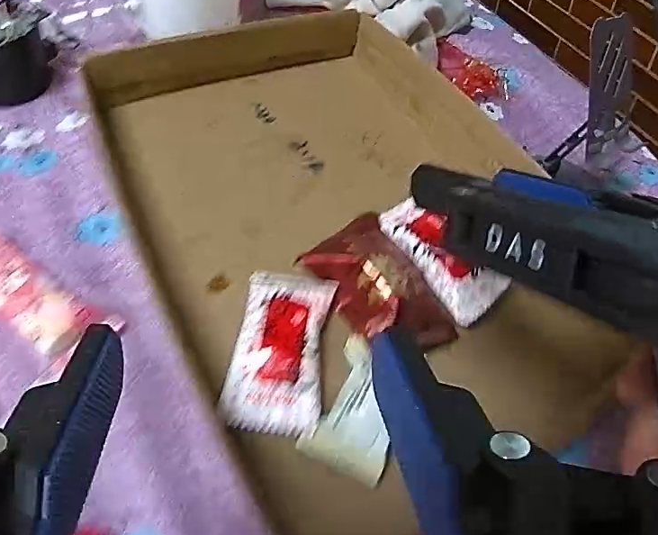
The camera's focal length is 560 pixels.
**What's the depth to pixel (569, 170)? Answer in cm. No need to be exact. Answer in JSON.**
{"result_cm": 36}

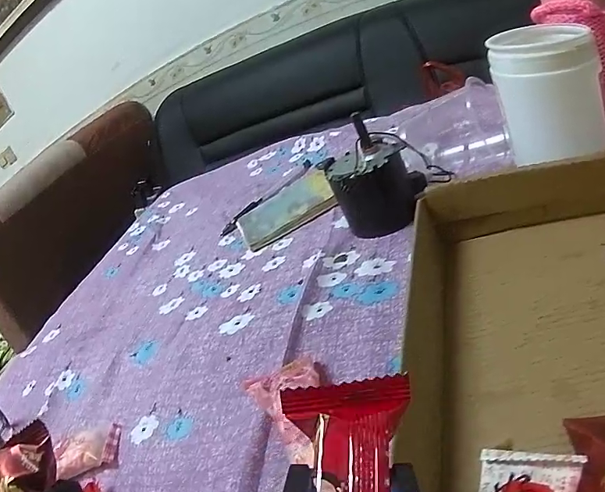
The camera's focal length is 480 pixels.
**What's the depth to pixel (95, 285)? Answer in cm. No need to be exact. Answer in JSON.**
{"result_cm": 57}

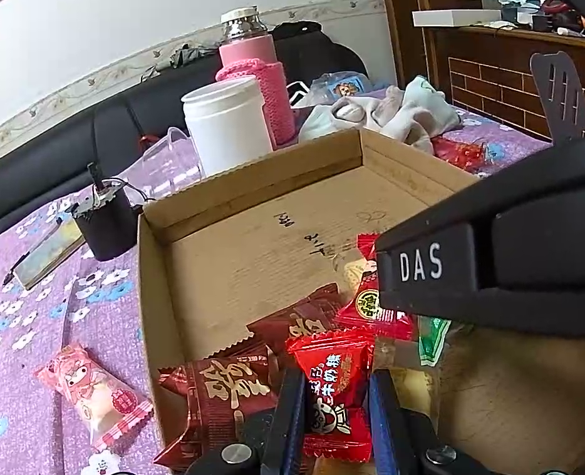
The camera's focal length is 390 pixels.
**What's the depth to pixel (124, 375)? Answer in cm. No need to be exact. Answer in JSON.**
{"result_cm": 21}

